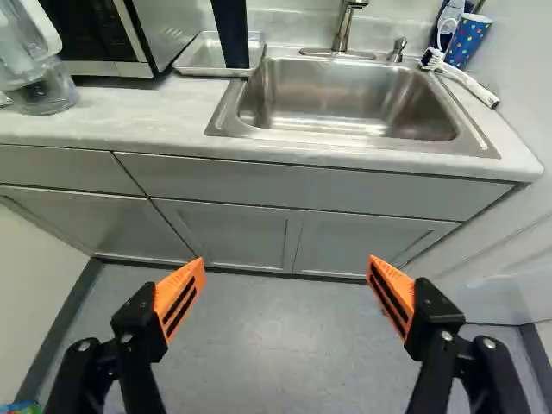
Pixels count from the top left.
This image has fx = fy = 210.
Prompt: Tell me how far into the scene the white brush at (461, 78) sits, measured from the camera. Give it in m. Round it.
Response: The depth is 0.59m.

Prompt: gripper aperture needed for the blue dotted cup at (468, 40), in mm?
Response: Around 79mm, I'd say.

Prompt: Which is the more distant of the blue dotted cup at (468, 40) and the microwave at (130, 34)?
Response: The blue dotted cup, it's more distant.

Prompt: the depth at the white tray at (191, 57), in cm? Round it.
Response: 60cm or so.

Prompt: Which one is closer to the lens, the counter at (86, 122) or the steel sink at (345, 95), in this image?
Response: The counter is nearer the lens.

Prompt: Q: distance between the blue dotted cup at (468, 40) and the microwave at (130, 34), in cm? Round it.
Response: ~88cm

